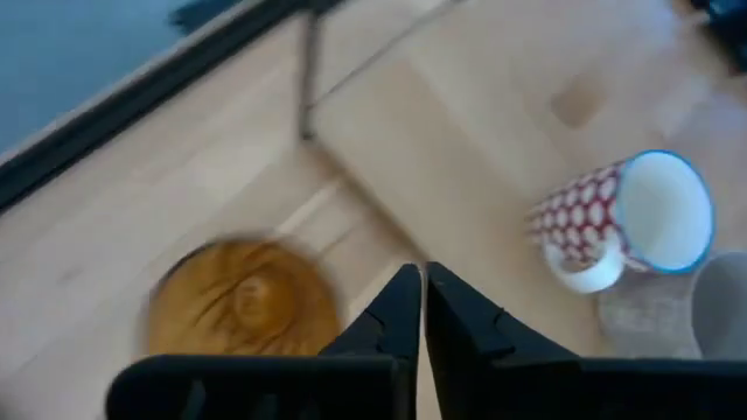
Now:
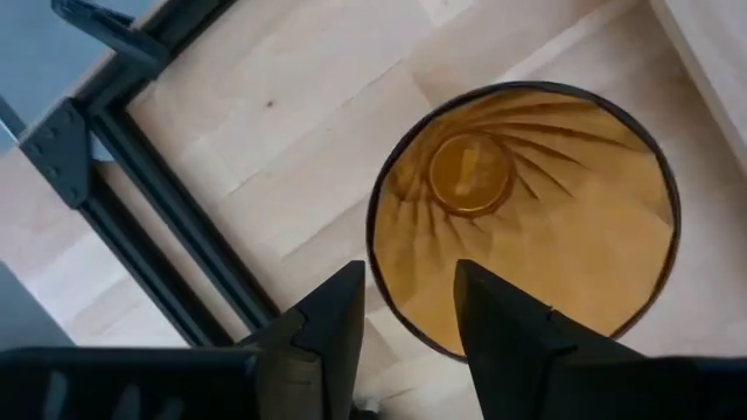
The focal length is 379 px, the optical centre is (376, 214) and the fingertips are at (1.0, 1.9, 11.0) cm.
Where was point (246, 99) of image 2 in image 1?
[39, 271]
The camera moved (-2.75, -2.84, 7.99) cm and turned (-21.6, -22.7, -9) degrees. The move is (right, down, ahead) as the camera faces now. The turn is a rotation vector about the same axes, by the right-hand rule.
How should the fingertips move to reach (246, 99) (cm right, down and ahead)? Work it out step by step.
Same point in image 1: (39, 271)
Lens distortion: small
Without the rotation = (39, 271) rotated by (21.6, 22.7, 9) degrees = (246, 94)
Disparity in y = 94 - 99 = -5 px, too small to triangulate
Estimated depth ~ 27.3 cm
Right of the camera = (x - centre x) * depth / focal length = (246 - 376) * 27.3 / 379 = -9.4 cm
Down from the camera = (y - centre y) * depth / focal length = (99 - 214) * 27.3 / 379 = -8.3 cm
From the fingertips = (right, down, depth) - fingertips = (-9.4, -8.3, 27.3) - (1.0, 1.9, 11.0) = (-10.4, -10.2, 16.3) cm
Between the fingers? no
